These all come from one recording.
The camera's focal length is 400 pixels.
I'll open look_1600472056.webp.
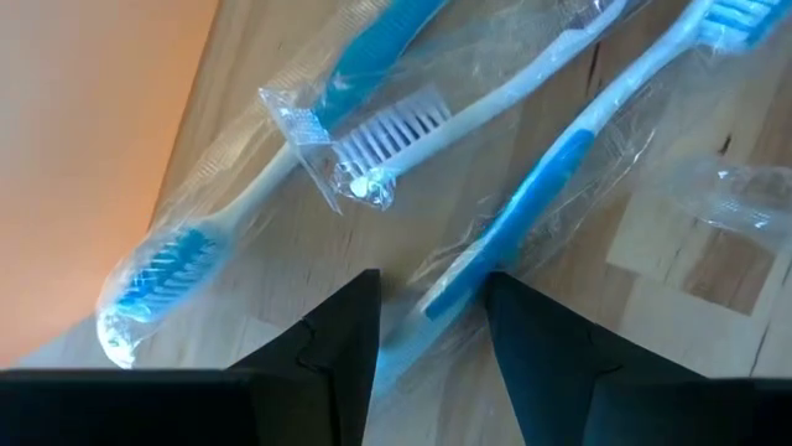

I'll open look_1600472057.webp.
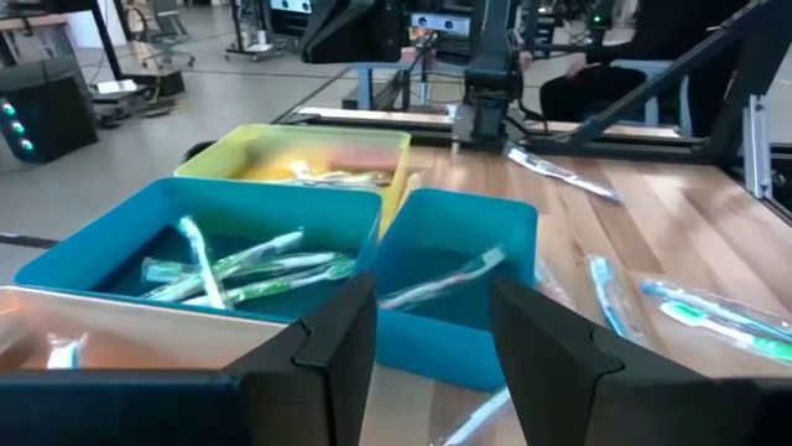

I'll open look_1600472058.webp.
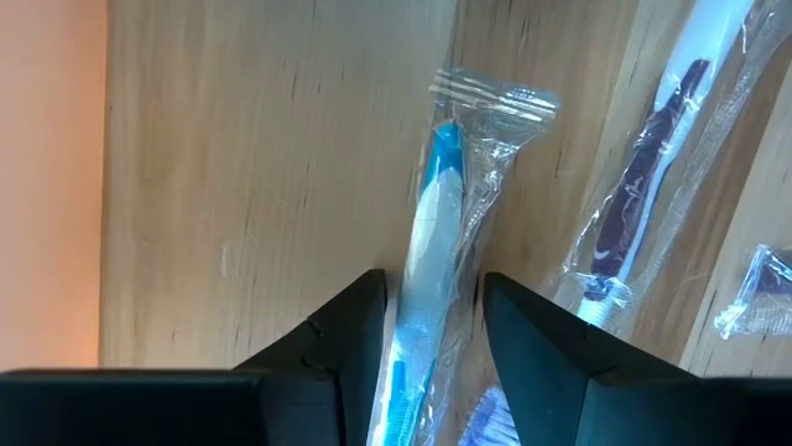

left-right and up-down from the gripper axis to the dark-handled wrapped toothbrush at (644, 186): right by 4.7 centimetres, up by 3.3 centimetres
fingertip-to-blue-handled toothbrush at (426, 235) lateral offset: left by 0.4 centimetres
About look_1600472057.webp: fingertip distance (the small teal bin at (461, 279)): 26.4 centimetres
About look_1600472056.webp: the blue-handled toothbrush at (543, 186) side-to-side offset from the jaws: right by 2.6 centimetres
